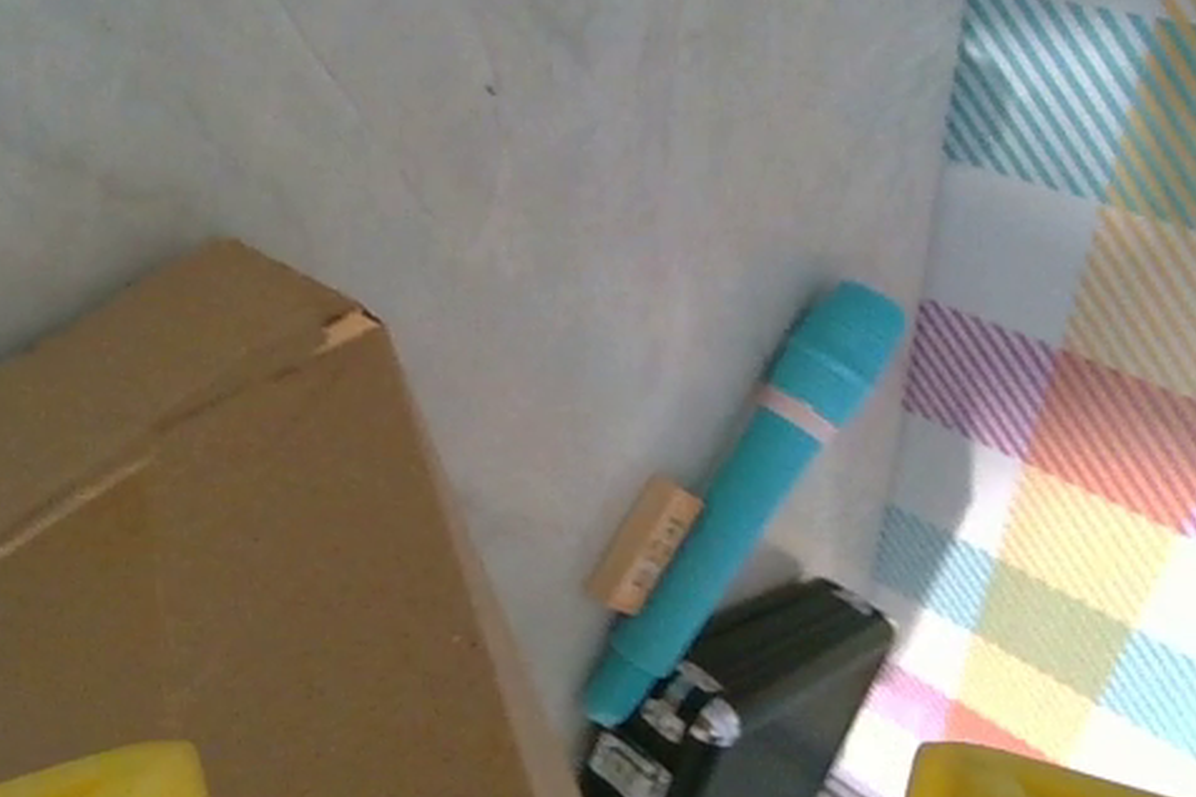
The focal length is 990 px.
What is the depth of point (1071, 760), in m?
0.700
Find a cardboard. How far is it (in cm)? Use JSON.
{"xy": [174, 524], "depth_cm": 16.8}
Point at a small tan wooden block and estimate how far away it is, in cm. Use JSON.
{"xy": [649, 536], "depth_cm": 43.0}
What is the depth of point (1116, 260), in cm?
47.0
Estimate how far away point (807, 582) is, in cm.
61.4
